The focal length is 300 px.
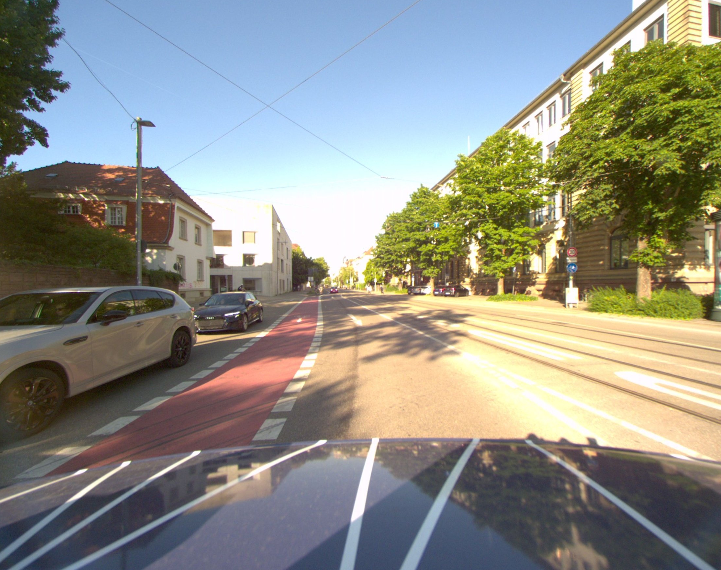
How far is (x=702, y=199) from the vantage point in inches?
407

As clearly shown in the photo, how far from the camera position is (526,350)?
7057mm

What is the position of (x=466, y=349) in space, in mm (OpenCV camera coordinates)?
(2716, 1641, 7370)

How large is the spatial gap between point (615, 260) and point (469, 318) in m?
16.0

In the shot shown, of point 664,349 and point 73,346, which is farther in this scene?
point 664,349

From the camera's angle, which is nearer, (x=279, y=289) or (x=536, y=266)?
(x=536, y=266)

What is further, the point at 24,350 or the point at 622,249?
the point at 622,249

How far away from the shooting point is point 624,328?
420 inches

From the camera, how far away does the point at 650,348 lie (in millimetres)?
7007

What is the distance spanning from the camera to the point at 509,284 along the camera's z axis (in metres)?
32.7

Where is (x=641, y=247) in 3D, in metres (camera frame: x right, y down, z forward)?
(13.64, -1.80, 13.71)

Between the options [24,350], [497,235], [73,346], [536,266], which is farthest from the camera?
[536,266]

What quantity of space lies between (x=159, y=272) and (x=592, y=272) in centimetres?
3072

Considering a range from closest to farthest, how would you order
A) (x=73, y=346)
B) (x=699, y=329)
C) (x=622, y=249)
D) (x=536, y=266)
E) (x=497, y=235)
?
(x=73, y=346) < (x=699, y=329) < (x=622, y=249) < (x=497, y=235) < (x=536, y=266)

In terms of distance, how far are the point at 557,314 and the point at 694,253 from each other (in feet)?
30.9

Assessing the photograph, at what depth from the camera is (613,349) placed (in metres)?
7.11

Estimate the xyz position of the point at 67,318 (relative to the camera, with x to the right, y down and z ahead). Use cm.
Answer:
(-482, 57, 519)

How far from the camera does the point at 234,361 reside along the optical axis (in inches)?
282

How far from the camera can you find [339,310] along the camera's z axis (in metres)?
19.7

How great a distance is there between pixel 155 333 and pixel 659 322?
1794 cm

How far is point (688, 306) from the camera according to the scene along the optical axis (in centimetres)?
1179

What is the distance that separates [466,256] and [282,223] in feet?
109

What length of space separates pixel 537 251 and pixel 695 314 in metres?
18.0
